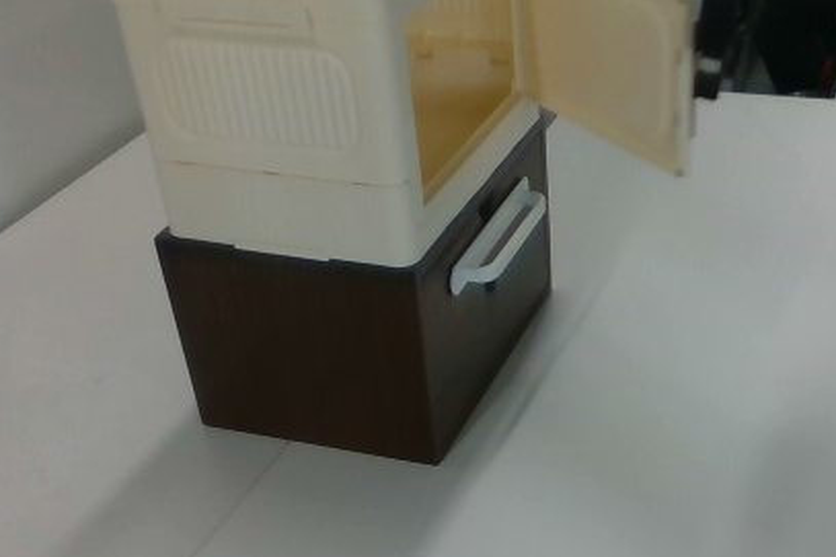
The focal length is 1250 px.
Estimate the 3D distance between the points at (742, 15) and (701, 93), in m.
0.07
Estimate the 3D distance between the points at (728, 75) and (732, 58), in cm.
1.5
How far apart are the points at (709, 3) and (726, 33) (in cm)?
2.8
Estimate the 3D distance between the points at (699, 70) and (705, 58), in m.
0.01
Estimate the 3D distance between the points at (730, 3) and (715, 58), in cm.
5.8
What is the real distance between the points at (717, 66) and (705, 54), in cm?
1.8
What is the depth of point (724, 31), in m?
0.98
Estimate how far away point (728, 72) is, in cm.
109.4
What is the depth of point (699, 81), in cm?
103.5
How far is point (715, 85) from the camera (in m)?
1.04
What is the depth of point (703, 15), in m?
0.98
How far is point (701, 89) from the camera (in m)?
1.04
